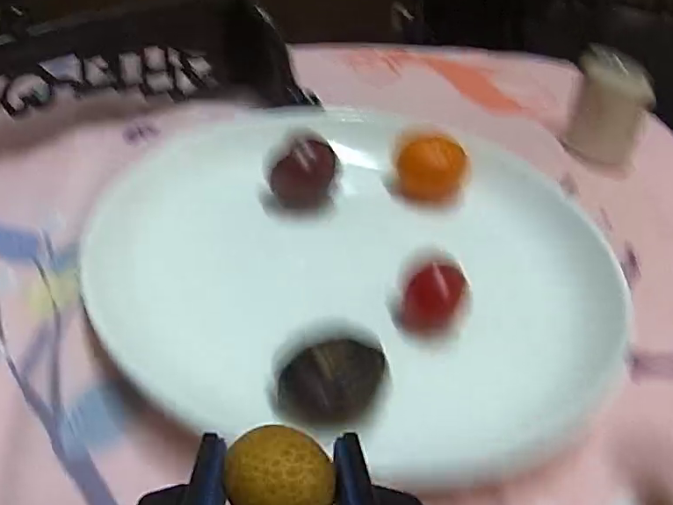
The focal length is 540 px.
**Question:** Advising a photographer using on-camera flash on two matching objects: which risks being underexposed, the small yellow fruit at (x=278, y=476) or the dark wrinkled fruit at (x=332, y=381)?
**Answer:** the dark wrinkled fruit

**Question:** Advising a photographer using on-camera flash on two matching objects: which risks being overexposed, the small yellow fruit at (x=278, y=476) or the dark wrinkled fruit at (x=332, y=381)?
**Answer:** the small yellow fruit

